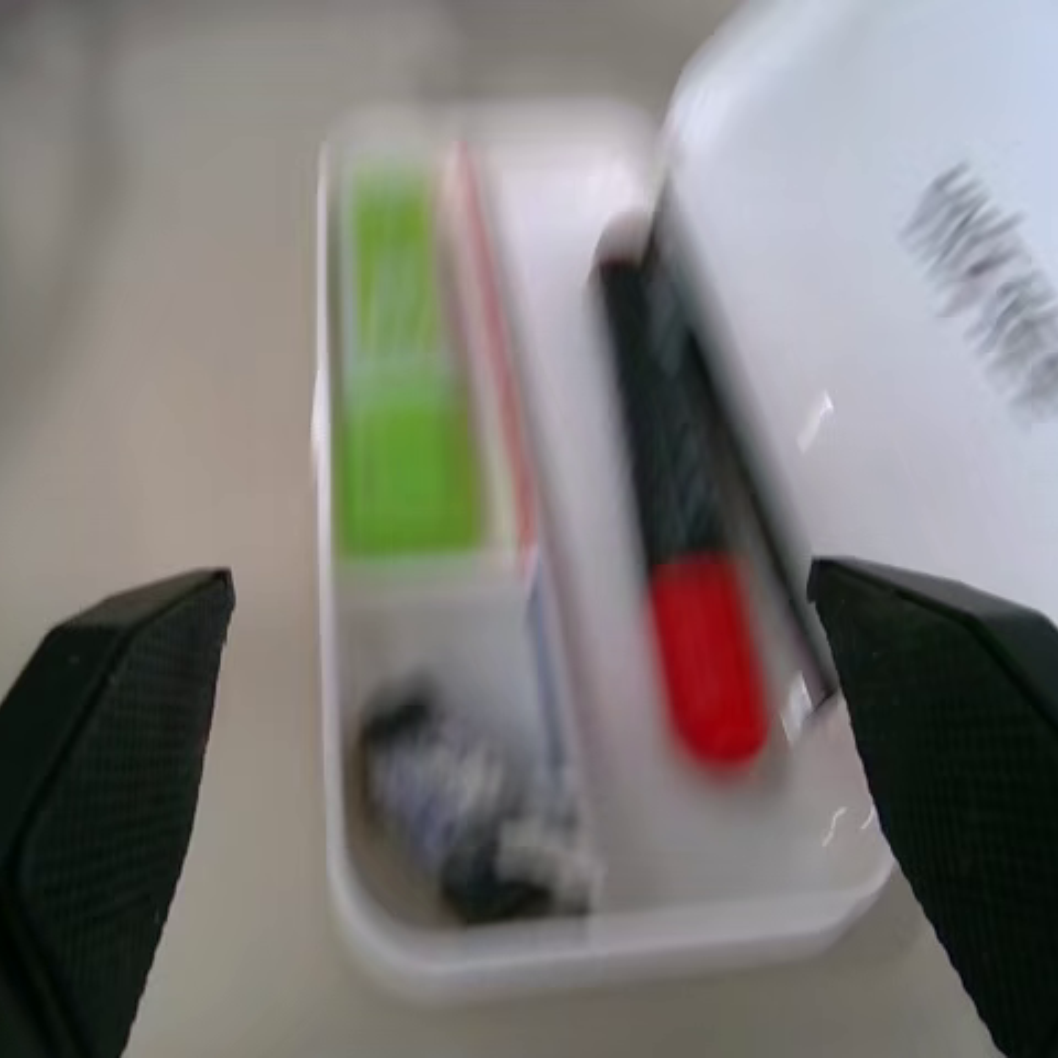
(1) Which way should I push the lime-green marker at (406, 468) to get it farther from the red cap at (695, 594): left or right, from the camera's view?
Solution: Left.
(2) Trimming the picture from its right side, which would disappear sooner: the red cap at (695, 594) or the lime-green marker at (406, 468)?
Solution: The red cap.
